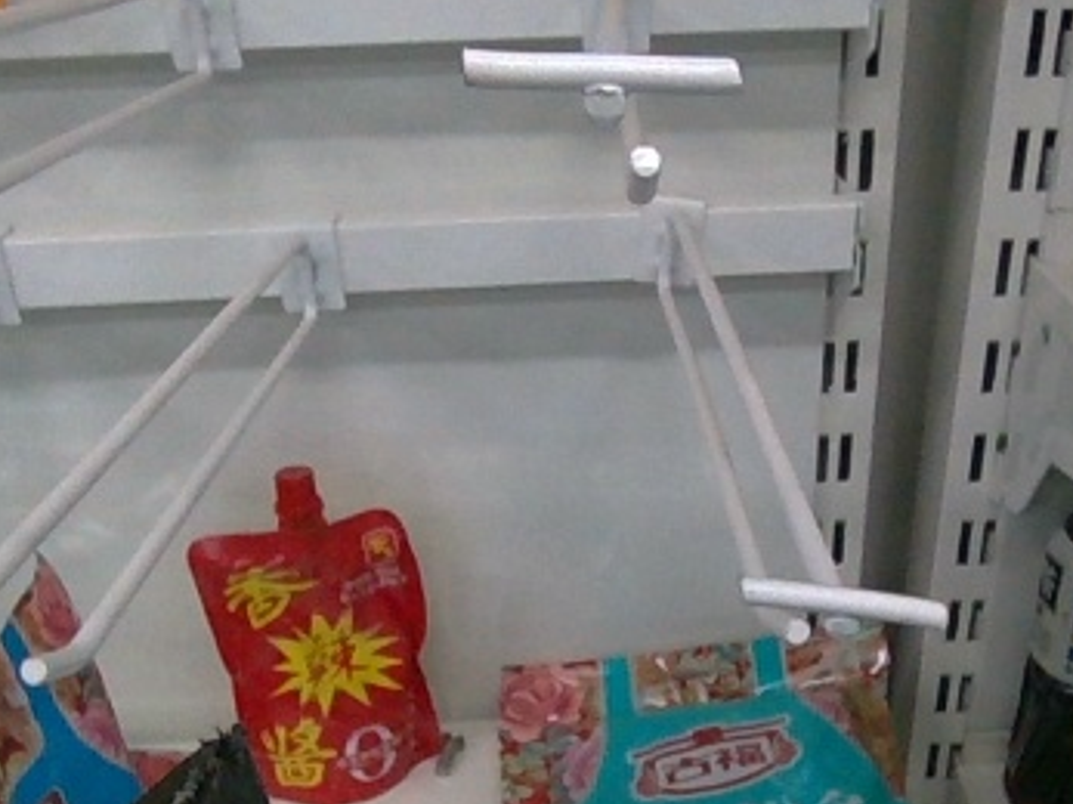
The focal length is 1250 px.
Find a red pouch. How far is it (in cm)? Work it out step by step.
Pixel: (310, 601)
Endpoints: (225, 666), (425, 601)
Apparent size = sqrt((425 - 225)**2 + (666 - 601)**2) = 210 px
Actual size ~ 9.3 cm
Depth = focal length * actual size / apparent size = 1250 * 9.3 / 210 = 55.4 cm
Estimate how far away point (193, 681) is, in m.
0.615
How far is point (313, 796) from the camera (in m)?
0.591
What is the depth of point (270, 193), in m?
0.500
